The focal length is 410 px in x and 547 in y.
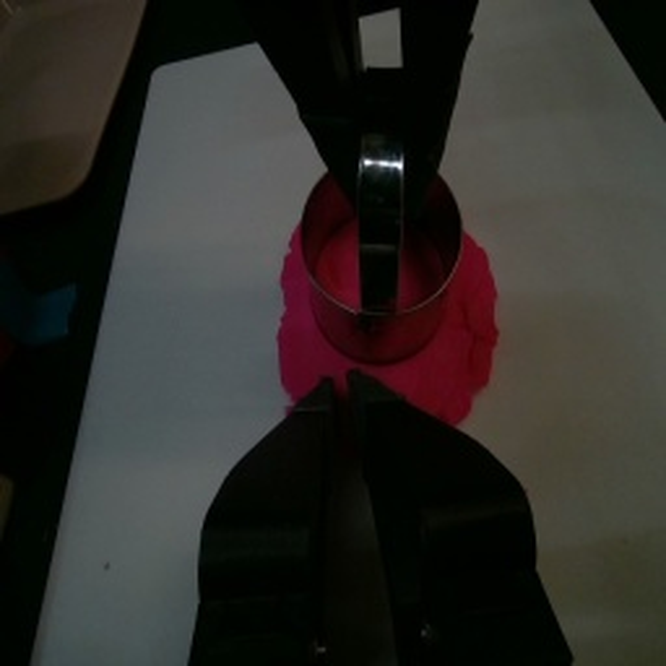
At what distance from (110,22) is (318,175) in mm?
205

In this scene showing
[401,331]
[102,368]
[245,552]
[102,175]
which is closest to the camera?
[245,552]

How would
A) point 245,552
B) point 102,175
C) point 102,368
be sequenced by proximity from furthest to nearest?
point 102,175, point 102,368, point 245,552

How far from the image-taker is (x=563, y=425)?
0.454 ft

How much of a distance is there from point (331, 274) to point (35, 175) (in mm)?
196

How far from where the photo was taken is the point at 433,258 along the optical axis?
14.2 centimetres

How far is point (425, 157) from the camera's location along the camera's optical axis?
0.352ft

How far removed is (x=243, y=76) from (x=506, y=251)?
0.17 meters

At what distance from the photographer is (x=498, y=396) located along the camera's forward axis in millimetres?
145

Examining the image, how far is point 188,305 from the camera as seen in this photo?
0.18 m

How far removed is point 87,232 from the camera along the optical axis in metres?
0.21

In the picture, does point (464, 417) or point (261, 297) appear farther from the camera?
point (261, 297)

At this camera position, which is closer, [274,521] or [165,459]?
[274,521]

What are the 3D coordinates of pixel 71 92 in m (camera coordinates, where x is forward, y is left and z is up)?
(0.257, 0.169, 0.118)

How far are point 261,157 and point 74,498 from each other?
0.465 ft

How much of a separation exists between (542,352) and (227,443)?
12.0 centimetres

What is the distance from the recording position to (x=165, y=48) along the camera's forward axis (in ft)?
0.87

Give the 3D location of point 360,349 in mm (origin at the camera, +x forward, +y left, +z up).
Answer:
(131, -8, -3)

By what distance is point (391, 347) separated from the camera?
128 mm

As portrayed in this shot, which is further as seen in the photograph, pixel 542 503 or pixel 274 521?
pixel 542 503

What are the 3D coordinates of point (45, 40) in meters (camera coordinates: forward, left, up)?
(0.286, 0.207, 0.159)

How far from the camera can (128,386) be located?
16.7cm

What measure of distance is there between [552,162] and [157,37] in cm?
25.3
